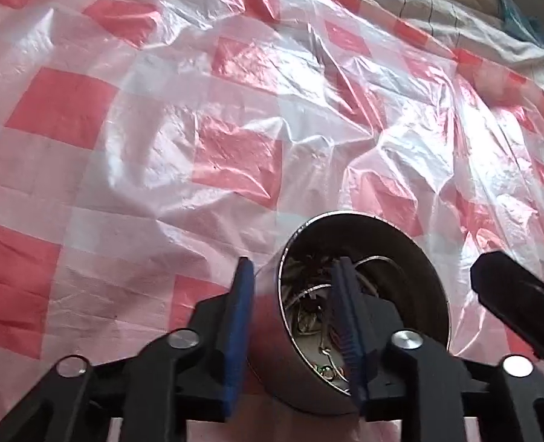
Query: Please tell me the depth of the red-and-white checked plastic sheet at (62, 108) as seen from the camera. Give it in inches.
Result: 7.1 inches or so.
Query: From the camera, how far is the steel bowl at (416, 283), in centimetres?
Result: 19.4 centimetres from the camera.
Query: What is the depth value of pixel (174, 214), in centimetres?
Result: Pixel (174, 214) sits about 18.5 centimetres away.
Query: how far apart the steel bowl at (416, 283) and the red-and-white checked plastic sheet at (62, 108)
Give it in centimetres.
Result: It comes to 22.1 centimetres.
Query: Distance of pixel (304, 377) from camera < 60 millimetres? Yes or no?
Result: No
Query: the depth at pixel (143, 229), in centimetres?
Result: Approximately 17.3 centimetres.
